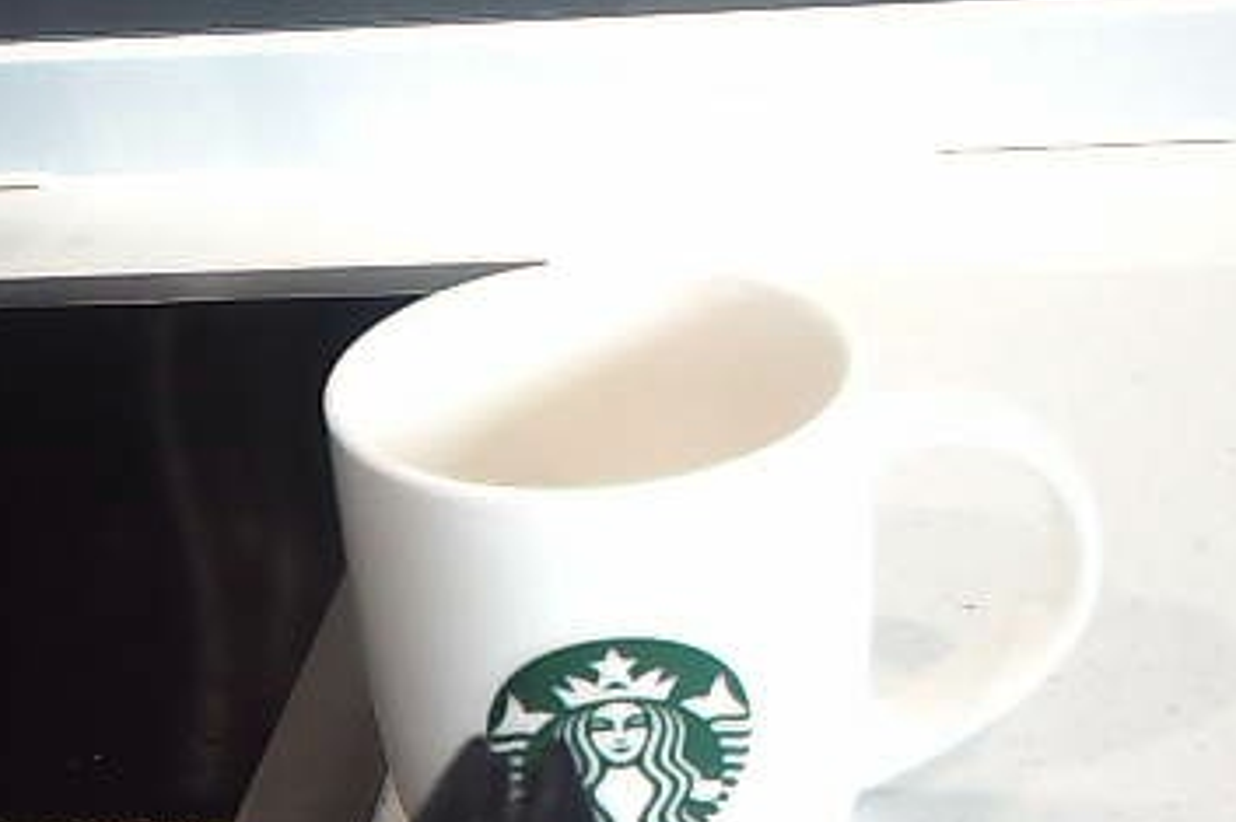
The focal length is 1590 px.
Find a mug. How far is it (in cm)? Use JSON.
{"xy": [618, 582], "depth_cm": 22.3}
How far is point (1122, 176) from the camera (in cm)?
57.7
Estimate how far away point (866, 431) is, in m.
0.247
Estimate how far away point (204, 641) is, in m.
0.365
